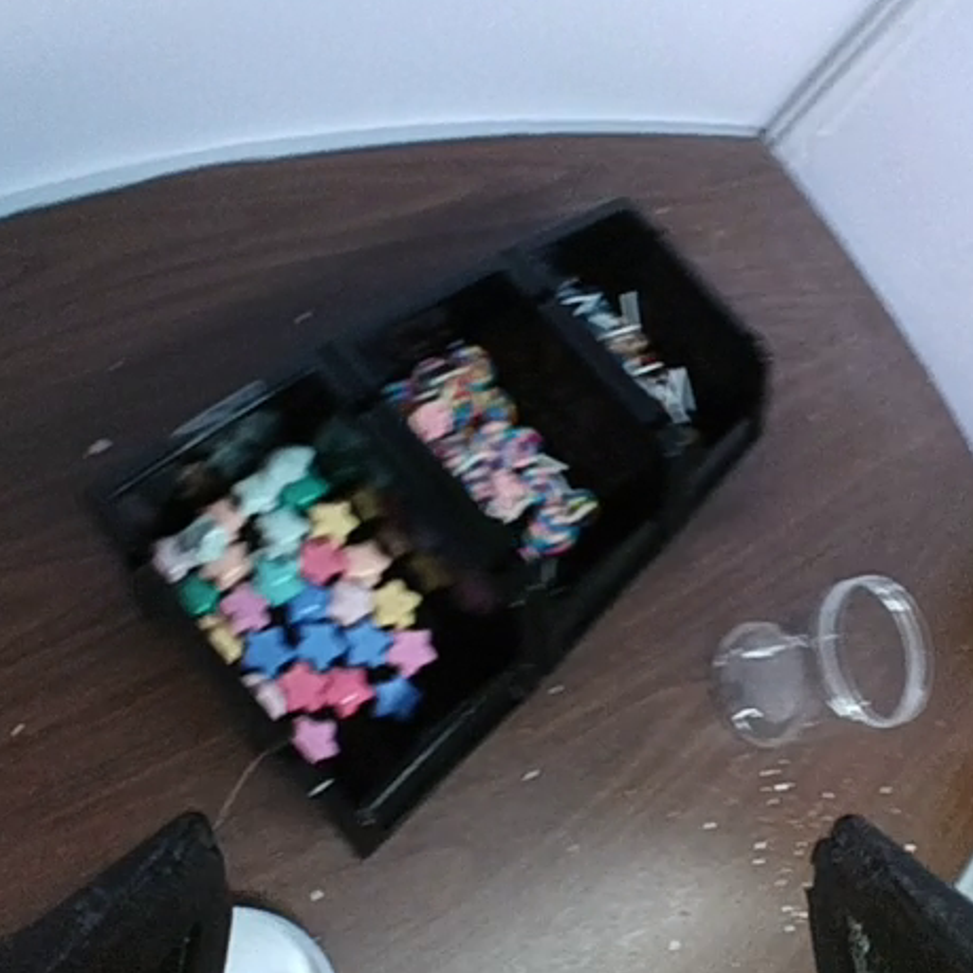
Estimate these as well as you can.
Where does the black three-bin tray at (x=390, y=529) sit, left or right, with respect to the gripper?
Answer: left
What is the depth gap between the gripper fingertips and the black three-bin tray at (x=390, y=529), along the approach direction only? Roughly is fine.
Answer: 9 in
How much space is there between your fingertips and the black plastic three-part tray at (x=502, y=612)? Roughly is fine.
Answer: 8 in
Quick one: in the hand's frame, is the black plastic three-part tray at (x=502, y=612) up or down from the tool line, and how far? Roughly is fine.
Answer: down: 3 in
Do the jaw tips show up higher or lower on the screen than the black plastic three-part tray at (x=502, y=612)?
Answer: lower
